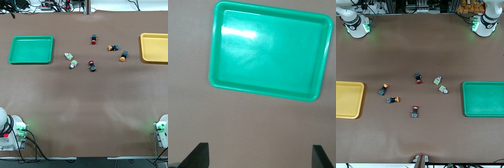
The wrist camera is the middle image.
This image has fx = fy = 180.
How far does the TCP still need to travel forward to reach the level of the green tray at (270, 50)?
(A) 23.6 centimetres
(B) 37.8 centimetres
(B)

